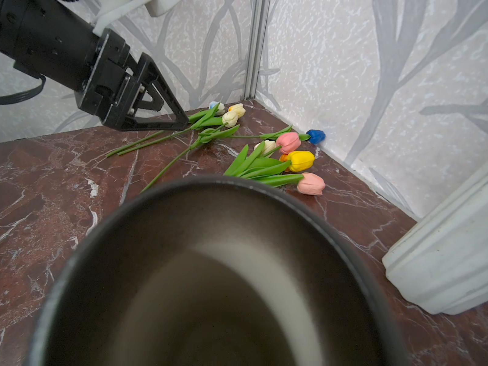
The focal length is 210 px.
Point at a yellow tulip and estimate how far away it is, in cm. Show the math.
Location: (301, 159)
Opposite edges: (291, 162), (314, 157)
Size in the image = sqrt((314 - 291)^2 + (162 - 157)^2) = 24 px
Physical size: about 4.1 cm
Distance from the camera = focal length * physical size / size in the image = 210 * 4.1 / 24 = 35.9 cm
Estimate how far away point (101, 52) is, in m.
0.166
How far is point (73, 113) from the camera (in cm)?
54.7
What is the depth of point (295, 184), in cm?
38.2
